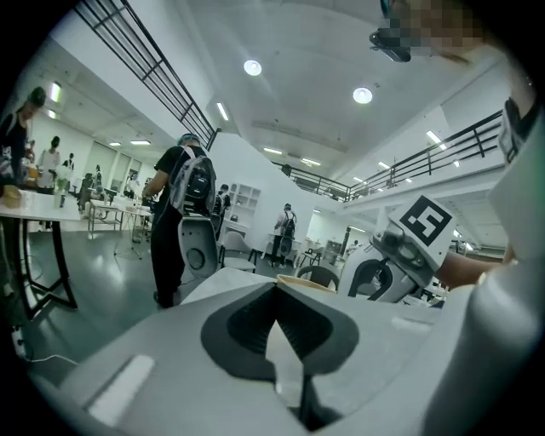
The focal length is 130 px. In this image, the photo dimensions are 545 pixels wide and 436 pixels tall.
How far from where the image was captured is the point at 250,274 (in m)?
0.732

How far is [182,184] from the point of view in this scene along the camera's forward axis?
72.8 centimetres

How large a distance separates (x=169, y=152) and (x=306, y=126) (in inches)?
242.42

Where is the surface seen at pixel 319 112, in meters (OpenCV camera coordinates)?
(1.808, -4.191, 4.044)

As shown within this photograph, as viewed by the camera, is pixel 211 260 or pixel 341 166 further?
pixel 341 166

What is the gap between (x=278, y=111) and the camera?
4681 mm

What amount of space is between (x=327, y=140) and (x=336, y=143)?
0.487 meters

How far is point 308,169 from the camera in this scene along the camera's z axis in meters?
8.174

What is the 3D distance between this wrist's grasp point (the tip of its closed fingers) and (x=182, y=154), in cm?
105.5

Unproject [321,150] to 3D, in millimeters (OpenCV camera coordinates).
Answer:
(2569, -3722, 6212)

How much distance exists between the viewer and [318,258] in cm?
360.5

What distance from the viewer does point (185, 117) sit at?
2466mm

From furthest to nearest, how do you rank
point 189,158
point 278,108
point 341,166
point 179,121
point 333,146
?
point 341,166 > point 333,146 > point 278,108 > point 179,121 > point 189,158

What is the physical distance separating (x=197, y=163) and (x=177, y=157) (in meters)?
0.159

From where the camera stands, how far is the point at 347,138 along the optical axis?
474.5 centimetres

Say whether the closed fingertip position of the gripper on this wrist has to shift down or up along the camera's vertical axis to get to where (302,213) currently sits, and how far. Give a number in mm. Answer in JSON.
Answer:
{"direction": "up", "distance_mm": 234}

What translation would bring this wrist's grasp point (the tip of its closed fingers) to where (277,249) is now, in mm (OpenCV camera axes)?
(87, 754, 3319)

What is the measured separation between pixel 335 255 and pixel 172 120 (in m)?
7.771

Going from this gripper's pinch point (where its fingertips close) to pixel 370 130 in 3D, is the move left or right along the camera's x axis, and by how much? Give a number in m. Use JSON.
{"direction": "right", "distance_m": 3.698}

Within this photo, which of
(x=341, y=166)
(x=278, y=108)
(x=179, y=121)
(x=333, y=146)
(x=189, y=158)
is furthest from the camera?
(x=341, y=166)

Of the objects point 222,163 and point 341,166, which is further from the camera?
point 341,166

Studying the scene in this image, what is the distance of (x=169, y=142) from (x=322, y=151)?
678.1 cm

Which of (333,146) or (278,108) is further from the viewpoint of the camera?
(333,146)

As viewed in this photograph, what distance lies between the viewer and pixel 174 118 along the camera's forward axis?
2115mm

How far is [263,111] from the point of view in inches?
190.03

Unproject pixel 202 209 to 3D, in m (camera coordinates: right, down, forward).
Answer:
(-0.592, -0.078, 0.986)

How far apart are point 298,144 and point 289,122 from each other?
1.501 m
